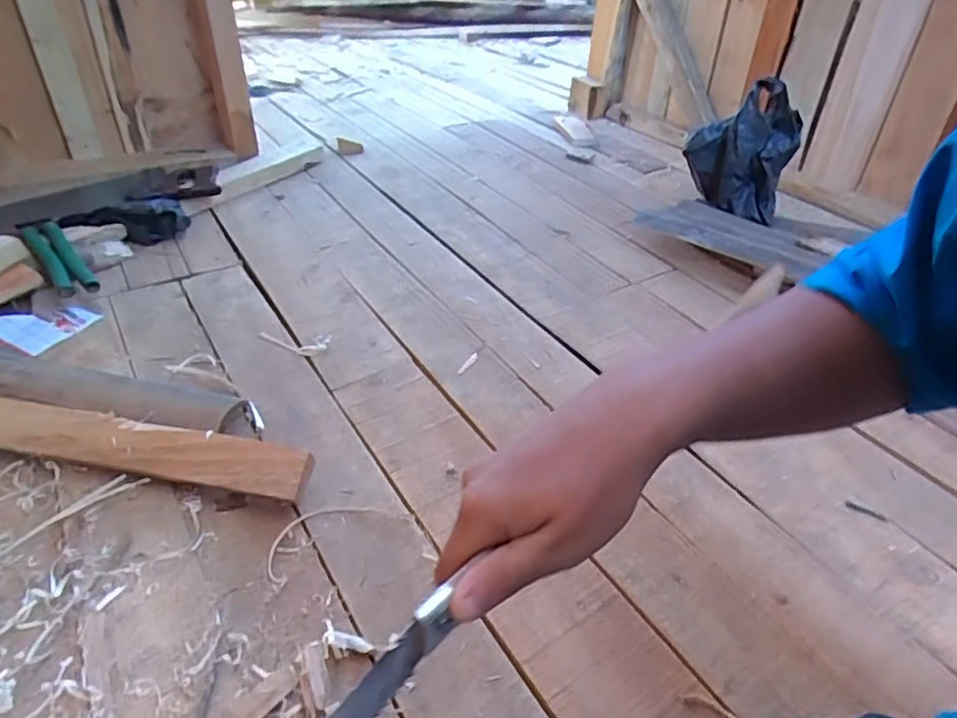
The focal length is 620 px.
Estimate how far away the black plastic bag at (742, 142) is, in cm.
103.8
